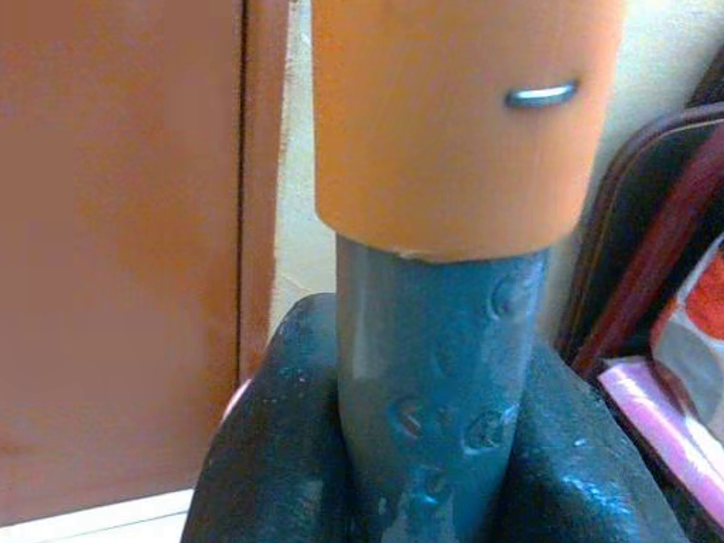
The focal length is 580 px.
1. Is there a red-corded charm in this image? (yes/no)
no
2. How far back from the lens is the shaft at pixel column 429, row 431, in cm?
~6 centimetres
